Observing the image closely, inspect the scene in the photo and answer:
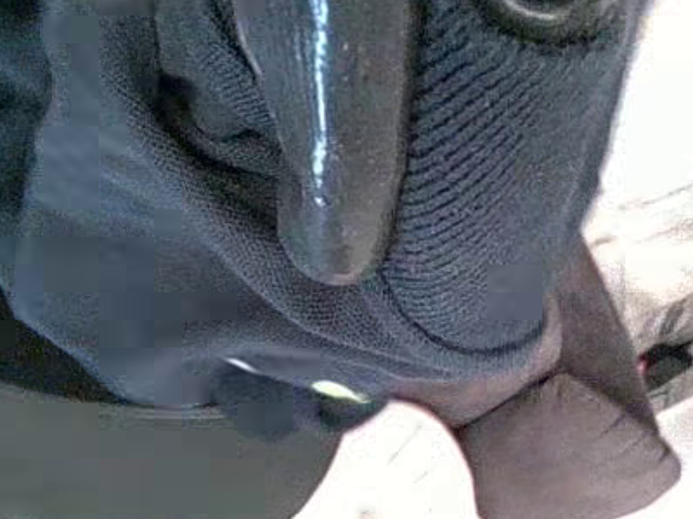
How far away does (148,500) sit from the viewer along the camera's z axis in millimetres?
434

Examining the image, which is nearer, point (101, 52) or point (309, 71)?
point (309, 71)

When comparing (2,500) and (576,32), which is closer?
(576,32)

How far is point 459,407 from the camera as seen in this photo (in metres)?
0.85

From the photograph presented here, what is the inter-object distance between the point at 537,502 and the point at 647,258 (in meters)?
0.60

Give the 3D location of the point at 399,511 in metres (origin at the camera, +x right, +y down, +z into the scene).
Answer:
(0.061, 0.291, 0.773)

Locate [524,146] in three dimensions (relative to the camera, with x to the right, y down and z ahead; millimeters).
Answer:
(17, -11, 66)

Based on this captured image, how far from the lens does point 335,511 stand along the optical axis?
761 millimetres

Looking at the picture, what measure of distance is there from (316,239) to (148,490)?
406 mm

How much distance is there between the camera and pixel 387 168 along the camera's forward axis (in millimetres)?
67

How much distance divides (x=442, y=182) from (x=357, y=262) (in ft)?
0.05

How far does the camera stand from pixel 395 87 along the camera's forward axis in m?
0.06

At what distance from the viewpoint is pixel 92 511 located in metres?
0.42

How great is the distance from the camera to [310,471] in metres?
0.47

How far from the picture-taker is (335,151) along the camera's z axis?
0.07 metres

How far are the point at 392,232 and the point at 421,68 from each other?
0.82 inches

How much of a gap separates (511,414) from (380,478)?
0.654ft

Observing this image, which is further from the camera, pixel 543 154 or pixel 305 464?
pixel 305 464

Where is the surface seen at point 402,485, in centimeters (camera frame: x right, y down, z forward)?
(6.5, 26.0, 77.1)

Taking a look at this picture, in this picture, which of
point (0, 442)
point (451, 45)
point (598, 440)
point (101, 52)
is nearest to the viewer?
point (451, 45)

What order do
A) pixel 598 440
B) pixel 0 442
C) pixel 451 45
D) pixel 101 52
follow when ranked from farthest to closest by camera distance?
pixel 598 440 > pixel 0 442 > pixel 101 52 > pixel 451 45

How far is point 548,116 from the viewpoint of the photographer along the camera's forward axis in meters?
0.07
